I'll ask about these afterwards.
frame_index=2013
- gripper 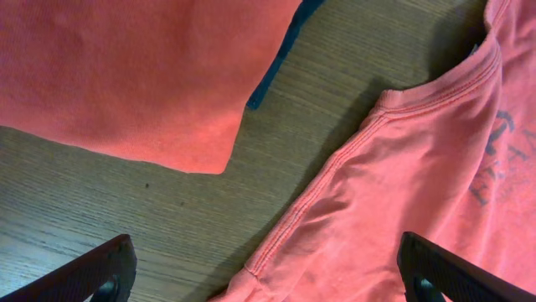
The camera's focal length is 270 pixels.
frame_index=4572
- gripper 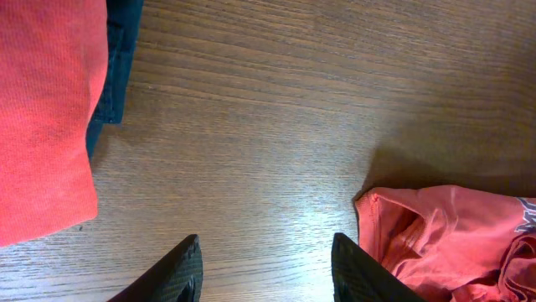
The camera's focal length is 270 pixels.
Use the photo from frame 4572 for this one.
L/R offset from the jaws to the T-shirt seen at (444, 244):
right by 17.7 cm
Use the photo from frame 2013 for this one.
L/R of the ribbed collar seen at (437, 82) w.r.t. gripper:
right
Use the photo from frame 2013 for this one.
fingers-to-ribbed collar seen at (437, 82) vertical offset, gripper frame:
up by 2.7 cm
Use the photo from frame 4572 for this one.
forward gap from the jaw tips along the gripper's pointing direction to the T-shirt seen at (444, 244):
13.2 cm
